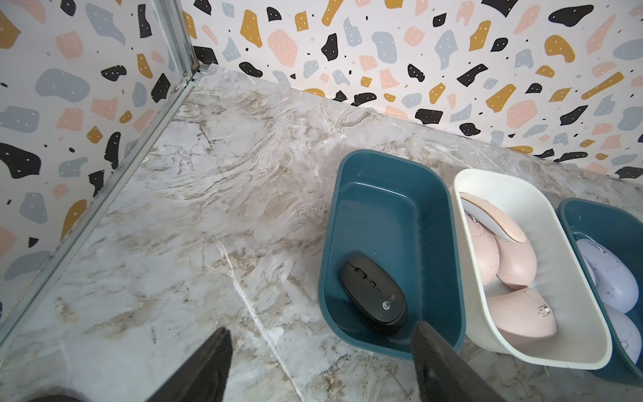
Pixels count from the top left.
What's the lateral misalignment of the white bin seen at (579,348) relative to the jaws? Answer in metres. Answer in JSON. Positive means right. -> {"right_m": 0.32}
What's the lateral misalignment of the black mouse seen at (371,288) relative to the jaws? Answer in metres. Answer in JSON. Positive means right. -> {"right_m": 0.07}
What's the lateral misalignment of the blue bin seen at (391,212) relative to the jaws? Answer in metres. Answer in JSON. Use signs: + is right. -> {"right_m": 0.12}
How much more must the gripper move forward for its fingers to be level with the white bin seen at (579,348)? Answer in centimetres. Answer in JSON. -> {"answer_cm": 11}
